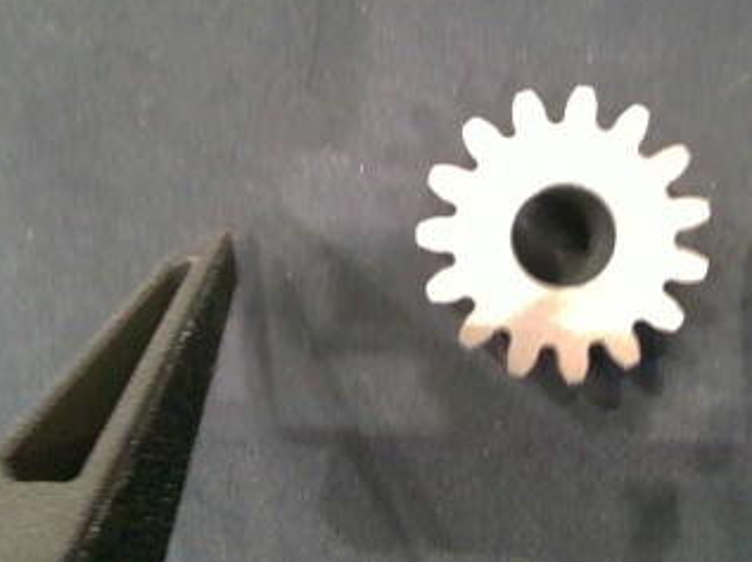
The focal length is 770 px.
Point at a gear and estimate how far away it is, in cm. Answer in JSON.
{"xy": [558, 235], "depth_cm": 13.1}
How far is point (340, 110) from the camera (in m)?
0.132
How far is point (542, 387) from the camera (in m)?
0.136
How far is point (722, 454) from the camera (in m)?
0.137
